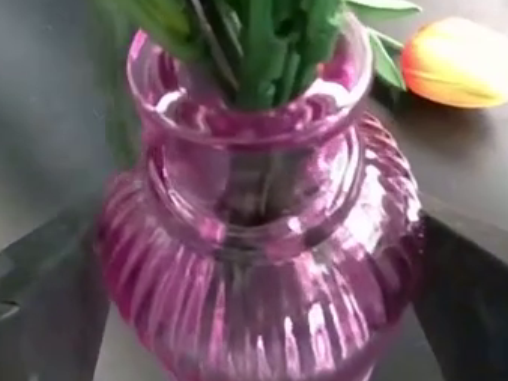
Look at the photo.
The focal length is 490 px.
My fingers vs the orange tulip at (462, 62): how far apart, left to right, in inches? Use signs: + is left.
-3.3
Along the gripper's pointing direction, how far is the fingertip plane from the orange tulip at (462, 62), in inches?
3.6
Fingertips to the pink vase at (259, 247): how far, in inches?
1.3
